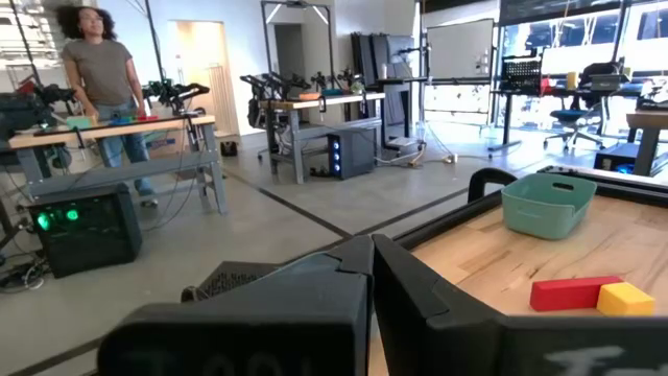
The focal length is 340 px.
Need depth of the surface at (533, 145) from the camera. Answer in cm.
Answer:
417.0
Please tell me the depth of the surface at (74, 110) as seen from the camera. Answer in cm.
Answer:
241.3
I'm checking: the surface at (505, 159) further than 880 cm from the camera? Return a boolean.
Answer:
False
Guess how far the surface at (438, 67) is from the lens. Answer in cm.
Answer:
454.4
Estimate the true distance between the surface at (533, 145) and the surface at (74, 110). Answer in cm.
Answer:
467.9
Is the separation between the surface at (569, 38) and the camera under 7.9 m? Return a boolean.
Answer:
True
